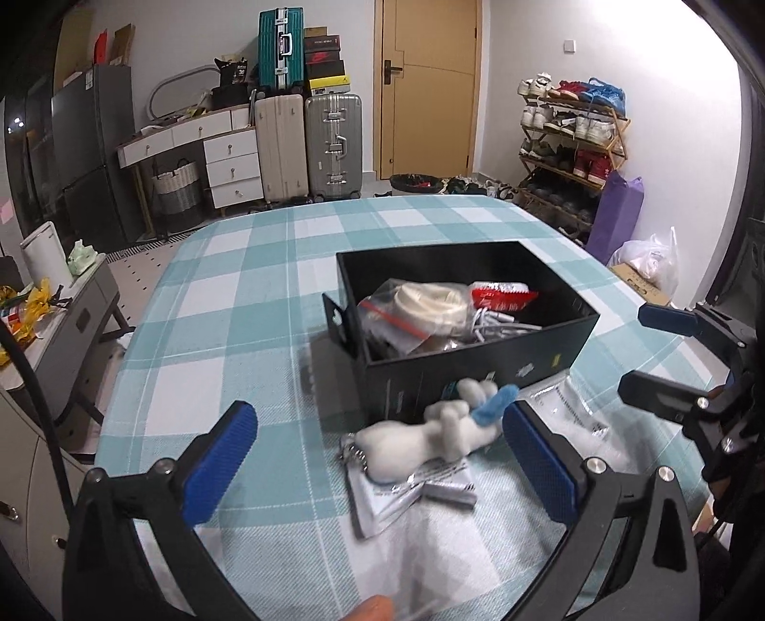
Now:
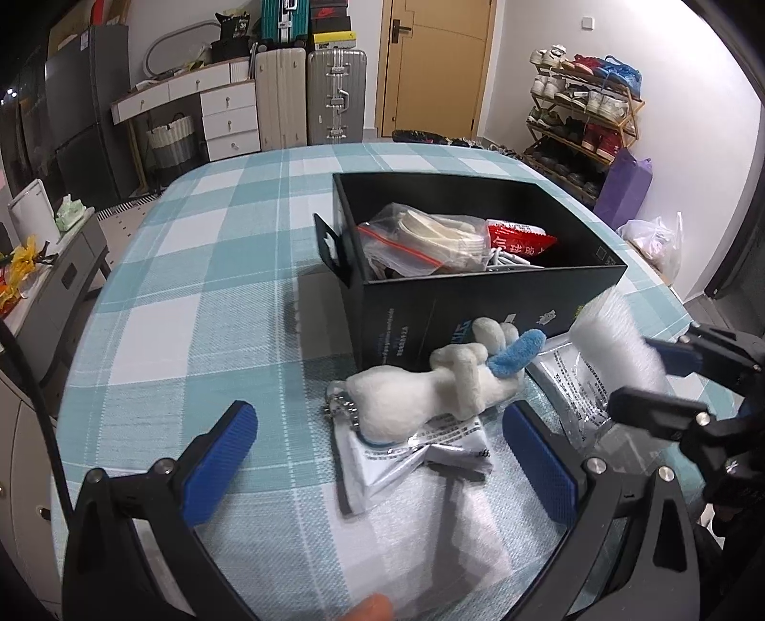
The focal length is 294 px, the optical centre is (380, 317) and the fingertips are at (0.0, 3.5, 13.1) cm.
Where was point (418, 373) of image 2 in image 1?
[414, 425]
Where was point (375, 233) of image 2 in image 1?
[375, 307]
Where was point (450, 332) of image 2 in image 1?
[439, 391]
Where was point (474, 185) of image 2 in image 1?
[460, 252]
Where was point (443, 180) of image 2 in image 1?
[433, 251]
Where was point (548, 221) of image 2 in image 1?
[530, 276]
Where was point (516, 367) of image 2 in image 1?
[494, 417]
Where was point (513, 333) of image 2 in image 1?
[492, 389]
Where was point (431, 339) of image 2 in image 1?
[423, 398]
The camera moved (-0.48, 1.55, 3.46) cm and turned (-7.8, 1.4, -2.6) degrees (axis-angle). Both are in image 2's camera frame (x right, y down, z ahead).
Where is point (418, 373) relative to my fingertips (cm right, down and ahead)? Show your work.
In image 1: (414, 425)
Lens distortion: small
Corrected for the turn = (414, 425) rotated by (7.8, -1.4, 2.6) degrees = (402, 382)
Parallax in x = 402 - 418 = -16 px
Pixels from centre = 402 - 380 = 22 px
Depth = (focal length * move right - pixels from centre * move ahead) / parallax = (294 * (-0.48) - 22 * 3.46) / (-16) = (-141.12 - 76.12) / (-16) = -217.24 / (-16) = 13.6 cm
Right of the camera = (x - centre x) * depth / focal length = (418 - 380) * 13.6 / 294 = 1.8 cm
Down from the camera = (y - centre y) * depth / focal length = (373 - 317) * 13.6 / 294 = 2.6 cm
Offset = (right, down, depth) - fingertips = (1.8, 2.6, 13.6) - (0.0, 3.5, 13.1) = (1.8, -0.9, 0.5) cm
Between the fingers? maybe
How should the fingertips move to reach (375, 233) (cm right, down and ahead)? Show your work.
In image 1: (375, 307)
Lens distortion: too large to triangulate
Estimated depth ≈ 16.3 cm
Right of the camera = (x - centre x) * depth / focal length = (375 - 380) * 16.3 / 294 = -0.3 cm
Down from the camera = (y - centre y) * depth / focal length = (233 - 317) * 16.3 / 294 = -4.7 cm
Offset = (right, down, depth) - fingertips = (-0.3, -4.7, 16.3) - (0.0, 3.5, 13.1) = (-0.3, -8.2, 3.2) cm
Between the fingers? no
